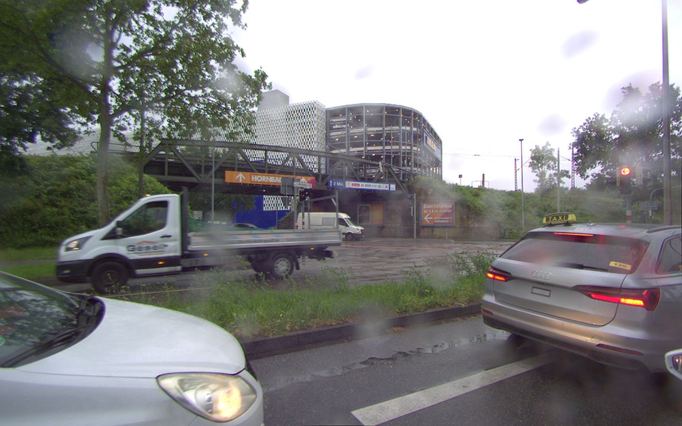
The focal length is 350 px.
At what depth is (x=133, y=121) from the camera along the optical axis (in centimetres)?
1450

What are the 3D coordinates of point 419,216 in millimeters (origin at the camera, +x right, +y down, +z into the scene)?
(8912, 82, 40948)

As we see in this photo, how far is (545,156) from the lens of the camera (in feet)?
151

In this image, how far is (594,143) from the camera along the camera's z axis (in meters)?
54.4

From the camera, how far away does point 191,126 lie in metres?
15.3

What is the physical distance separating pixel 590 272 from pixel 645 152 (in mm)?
65913

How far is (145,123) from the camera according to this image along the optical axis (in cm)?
1550

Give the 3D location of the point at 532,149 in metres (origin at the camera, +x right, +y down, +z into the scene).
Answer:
(25.29, -8.53, 46.91)

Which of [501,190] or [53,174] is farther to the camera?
[501,190]

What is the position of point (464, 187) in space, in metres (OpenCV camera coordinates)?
(15.54, -3.44, 44.91)

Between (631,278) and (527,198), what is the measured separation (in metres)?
52.9

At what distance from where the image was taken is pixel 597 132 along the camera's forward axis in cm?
5364

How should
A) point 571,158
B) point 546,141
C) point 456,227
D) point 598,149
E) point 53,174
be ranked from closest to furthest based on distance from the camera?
point 53,174, point 456,227, point 546,141, point 598,149, point 571,158

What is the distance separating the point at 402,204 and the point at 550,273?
39049mm

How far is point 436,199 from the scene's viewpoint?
40.2 meters

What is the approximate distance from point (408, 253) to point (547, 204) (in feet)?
136

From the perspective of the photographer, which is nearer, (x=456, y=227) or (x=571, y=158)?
(x=456, y=227)

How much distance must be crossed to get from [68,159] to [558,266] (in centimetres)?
3076

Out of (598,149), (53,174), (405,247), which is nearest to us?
(405,247)

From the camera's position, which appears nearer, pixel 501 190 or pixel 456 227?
pixel 456 227

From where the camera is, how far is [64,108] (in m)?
14.9

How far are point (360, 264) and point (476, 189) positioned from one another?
115 ft

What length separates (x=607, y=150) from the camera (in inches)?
2181
